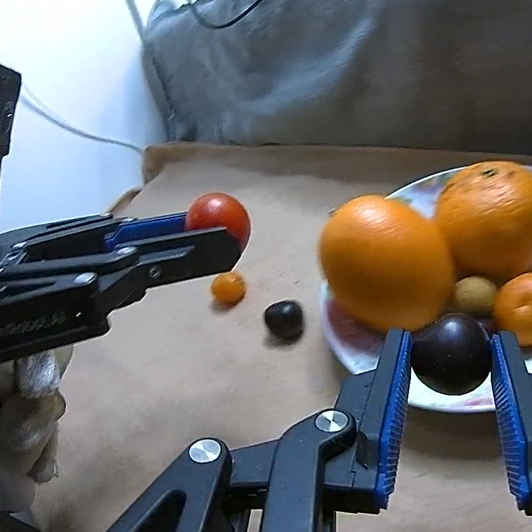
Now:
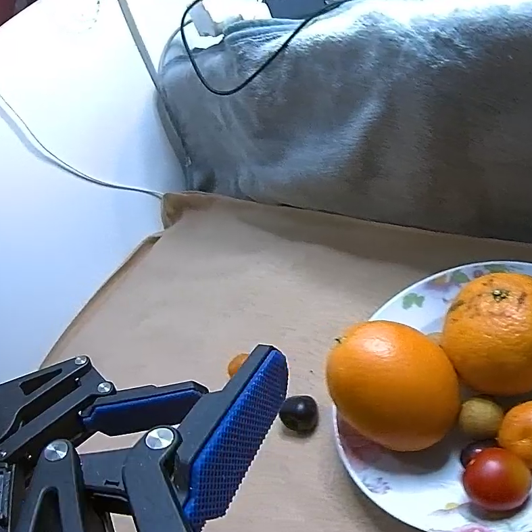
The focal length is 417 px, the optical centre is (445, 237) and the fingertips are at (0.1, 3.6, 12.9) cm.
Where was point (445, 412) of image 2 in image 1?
[439, 285]
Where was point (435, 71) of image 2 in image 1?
out of view
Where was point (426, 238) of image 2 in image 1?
[412, 155]
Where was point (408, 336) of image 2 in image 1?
[400, 207]
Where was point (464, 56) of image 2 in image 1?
out of view
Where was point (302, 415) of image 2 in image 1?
[288, 318]
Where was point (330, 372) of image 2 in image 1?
[324, 244]
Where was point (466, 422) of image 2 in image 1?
[462, 298]
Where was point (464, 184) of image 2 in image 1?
[451, 95]
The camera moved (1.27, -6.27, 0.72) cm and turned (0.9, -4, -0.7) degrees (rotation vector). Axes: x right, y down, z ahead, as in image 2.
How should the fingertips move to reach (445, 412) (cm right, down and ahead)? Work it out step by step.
Match in image 1: (439, 285)
Lens distortion: too large to triangulate
Depth ≈ 19.6 cm
Right of the camera ≈ 0.0 cm
Down from the camera ≈ 8.8 cm
From the fingertips = (right, down, depth) - fingertips = (0.0, 8.8, 19.6) - (0.1, 3.6, 12.9) = (-0.1, 5.2, 6.7) cm
Would closing now pinch that exact spot? no
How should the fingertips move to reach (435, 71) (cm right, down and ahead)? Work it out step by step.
Match in image 1: out of view, so can't triangulate
Depth ≈ 23.4 cm
Right of the camera ≈ -0.6 cm
Down from the camera ≈ -9.9 cm
From the fingertips = (right, down, depth) - fingertips = (-0.6, -9.9, 23.4) - (0.1, 3.6, 12.9) = (-0.7, -13.5, 10.5) cm
Would closing now pinch that exact spot? no
